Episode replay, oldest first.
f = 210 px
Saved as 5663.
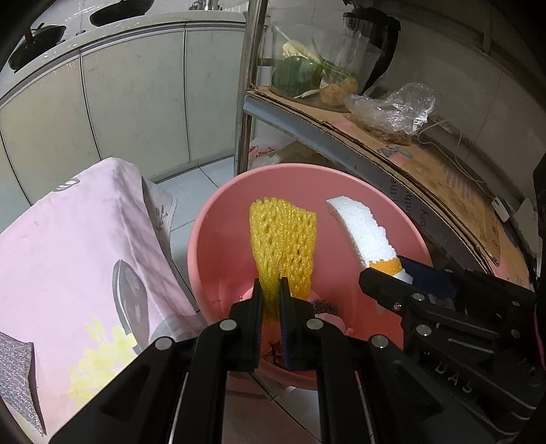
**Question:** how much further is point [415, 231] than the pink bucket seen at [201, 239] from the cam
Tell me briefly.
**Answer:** Point [415, 231] sits 3.1 centimetres further back.

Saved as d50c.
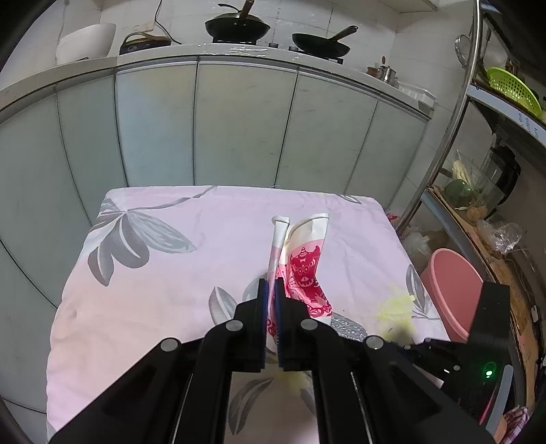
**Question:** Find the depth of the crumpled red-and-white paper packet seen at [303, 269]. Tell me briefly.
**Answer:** 12.3 centimetres from the camera.

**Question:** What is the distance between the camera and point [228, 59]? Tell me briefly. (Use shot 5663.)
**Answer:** Depth: 65.3 centimetres.

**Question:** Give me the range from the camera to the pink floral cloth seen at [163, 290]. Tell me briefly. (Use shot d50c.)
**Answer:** I'd estimate 20.5 centimetres.

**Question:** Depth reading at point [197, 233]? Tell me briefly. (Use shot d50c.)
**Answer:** Its depth is about 27.1 centimetres.

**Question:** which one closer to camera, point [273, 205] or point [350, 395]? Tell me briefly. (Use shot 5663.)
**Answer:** Closer: point [350, 395]

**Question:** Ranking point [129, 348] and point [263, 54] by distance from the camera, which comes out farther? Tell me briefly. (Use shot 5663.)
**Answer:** The farther one is point [263, 54].

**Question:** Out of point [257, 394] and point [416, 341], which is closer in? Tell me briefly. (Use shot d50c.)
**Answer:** Point [257, 394] is closer.

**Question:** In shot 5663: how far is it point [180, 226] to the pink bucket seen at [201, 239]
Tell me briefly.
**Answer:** Around 69.1 centimetres.

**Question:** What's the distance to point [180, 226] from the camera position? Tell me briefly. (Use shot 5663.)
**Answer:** It's about 77.6 centimetres away.

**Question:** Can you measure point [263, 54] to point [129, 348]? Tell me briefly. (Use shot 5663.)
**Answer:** ~50.9 centimetres

